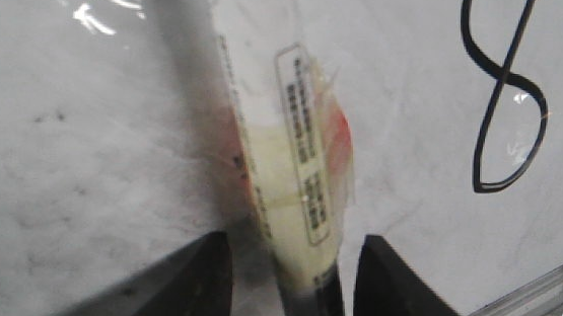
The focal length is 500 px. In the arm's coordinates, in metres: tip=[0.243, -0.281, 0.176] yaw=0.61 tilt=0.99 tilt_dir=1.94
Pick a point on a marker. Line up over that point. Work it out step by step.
Marker: at (273, 106)
Going straight down, the gripper lands at: (292, 268)
Offset right in the picture: about -0.019 m
Offset up in the picture: about 0.016 m
Picture right, in the arm's axes = (cos(yaw), sin(yaw)) = (cos(0.61), sin(0.61)) = (0.820, 0.573)
Picture up, in the arm's axes = (-sin(yaw), cos(yaw)) = (-0.573, 0.820)
Move = offset right * picture right + offset up * picture up = -0.019 * (0.820, 0.573) + 0.016 * (-0.573, 0.820) = (-0.025, 0.002) m
Target = tip + move = (0.243, -0.281) + (-0.025, 0.002) = (0.218, -0.279) m
Distance to move = sqrt((-0.025)^2 + 0.002^2) = 0.025 m
Lined up already (within 0.02 m)? 0.025 >= 0.02, so no
